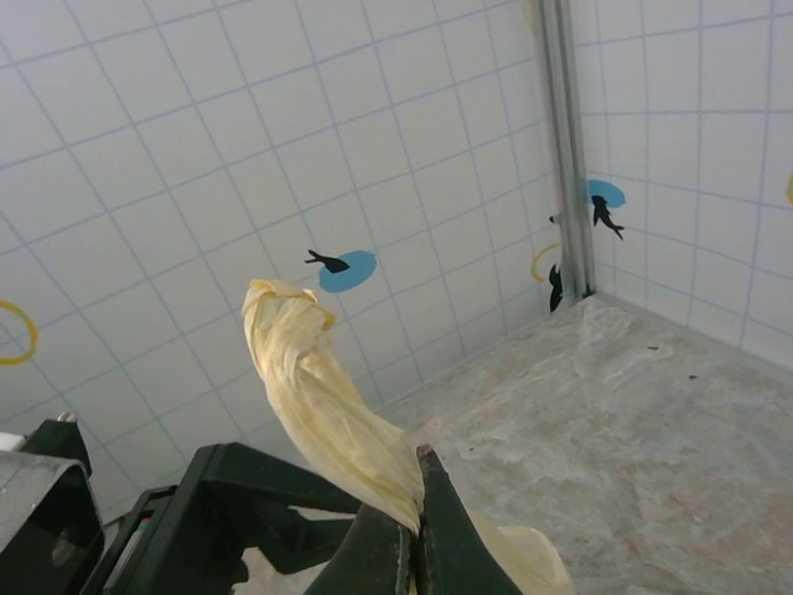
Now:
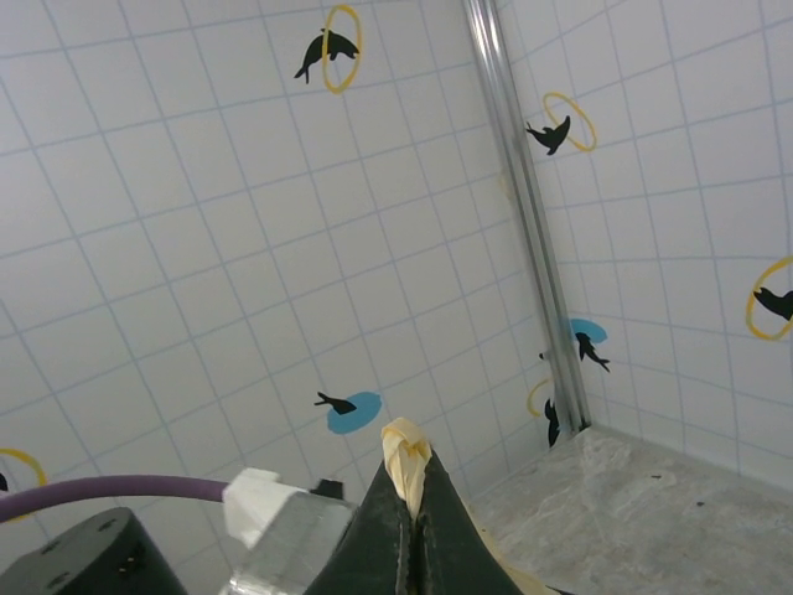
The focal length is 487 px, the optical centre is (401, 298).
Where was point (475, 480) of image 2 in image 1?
[470, 341]
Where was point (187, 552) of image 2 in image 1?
[185, 397]
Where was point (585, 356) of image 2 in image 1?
[599, 221]
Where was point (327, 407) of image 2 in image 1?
[319, 265]
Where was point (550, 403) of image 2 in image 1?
[556, 269]
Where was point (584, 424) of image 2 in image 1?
[588, 291]
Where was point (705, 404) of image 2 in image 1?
[719, 279]
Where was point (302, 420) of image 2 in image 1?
[293, 278]
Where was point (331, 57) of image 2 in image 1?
out of view
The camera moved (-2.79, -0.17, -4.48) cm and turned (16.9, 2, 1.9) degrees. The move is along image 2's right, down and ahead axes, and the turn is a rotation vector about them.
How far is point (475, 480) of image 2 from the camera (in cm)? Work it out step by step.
In image 1: (470, 341)
Lens distortion: small
Without the rotation = (470, 341) rotated by (-16.9, -2, -1.9) degrees = (461, 491)
Disparity in x = 461 - 475 = -14 px
Pixels from centre = 461 - 401 = 60 px
Depth = (focal length · move right - pixels from centre · move ahead) / disparity = (487 · (-2.79) - 60 · (-4.48)) / (-14) = (-1358.73 - (-268.8)) / (-14) = -1089.93 / (-14) = 77.9 cm
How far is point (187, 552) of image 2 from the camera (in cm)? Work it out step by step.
In image 1: (185, 397)
Lens distortion: small
Without the rotation = (185, 397) rotated by (-16.9, -2, -1.9) degrees = (144, 574)
Disparity in x = 144 - 187 = -43 px
Pixels from centre = 144 - 401 = -257 px
Depth = (focal length · move right - pixels from centre · move ahead) / disparity = (487 · (-2.79) - (-257) · (-4.48)) / (-43) = (-1358.73 - 1151.36) / (-43) = -2510.09 / (-43) = 58.4 cm
